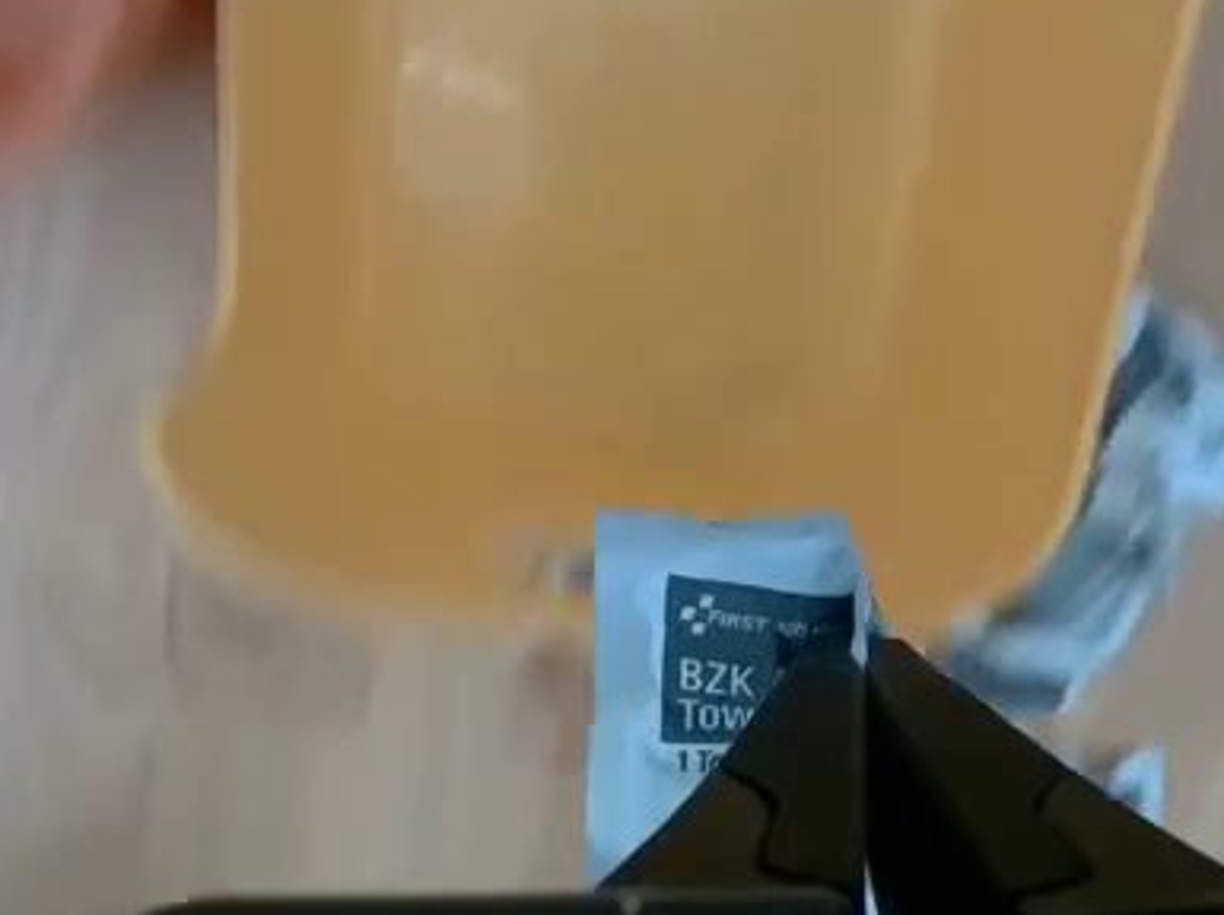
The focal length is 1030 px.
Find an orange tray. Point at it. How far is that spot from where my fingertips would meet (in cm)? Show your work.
Where the fingertips would meet: pixel (851, 675), depth: about 11.0 cm
Orange tray: pixel (688, 176), depth: about 21.1 cm
Ahead = object depth - fingertip depth = 21.1 - 11.0 = 10.1 cm
Right of the fingertips: about -2.4 cm
Down from the fingertips: about -8.5 cm
Distance = sqrt(ahead^2 + right^2 + down^2) = sqrt(10.1^2 + (-2.4)^2 + (-8.5)^2) = 13.4 cm
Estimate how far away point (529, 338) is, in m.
0.218
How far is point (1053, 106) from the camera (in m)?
0.172
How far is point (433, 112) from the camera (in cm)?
20.0
